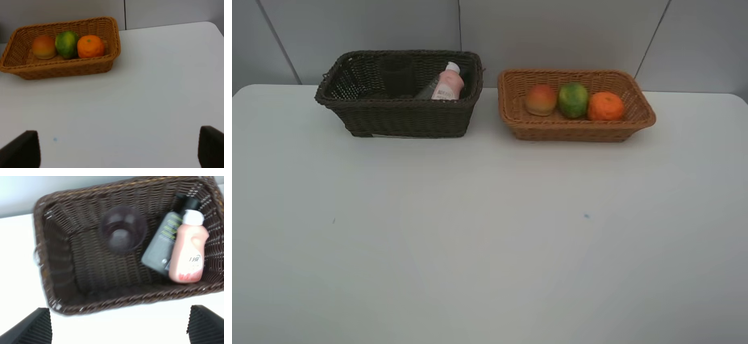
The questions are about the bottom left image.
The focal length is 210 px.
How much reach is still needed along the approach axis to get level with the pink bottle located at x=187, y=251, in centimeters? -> around 19.7 cm
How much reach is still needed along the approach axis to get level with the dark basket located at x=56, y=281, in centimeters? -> around 18.6 cm
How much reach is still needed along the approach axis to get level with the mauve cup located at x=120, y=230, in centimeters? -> around 28.9 cm
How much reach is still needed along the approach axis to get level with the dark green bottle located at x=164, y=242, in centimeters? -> around 22.5 cm
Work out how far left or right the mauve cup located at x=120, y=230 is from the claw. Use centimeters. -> right: 1.1 cm
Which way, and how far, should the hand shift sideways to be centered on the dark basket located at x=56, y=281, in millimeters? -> left: 91 mm
